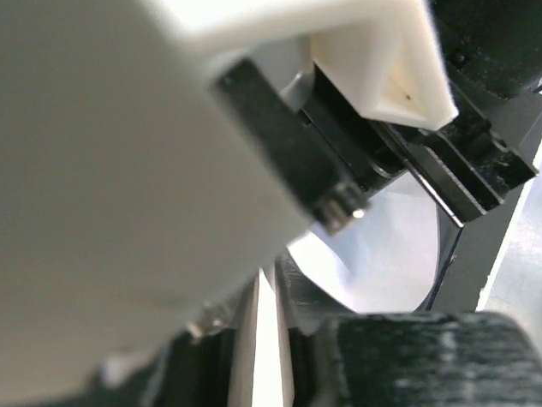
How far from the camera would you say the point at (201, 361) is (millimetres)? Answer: About 45 mm.
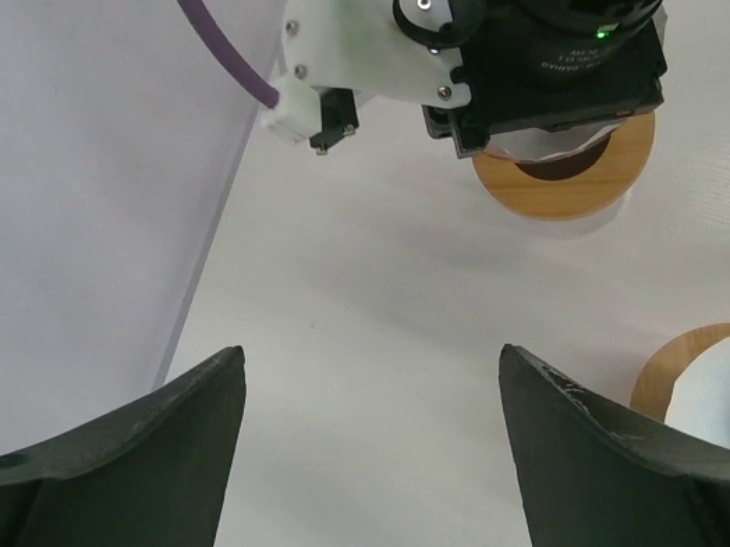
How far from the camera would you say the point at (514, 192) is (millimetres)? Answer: About 375 mm.
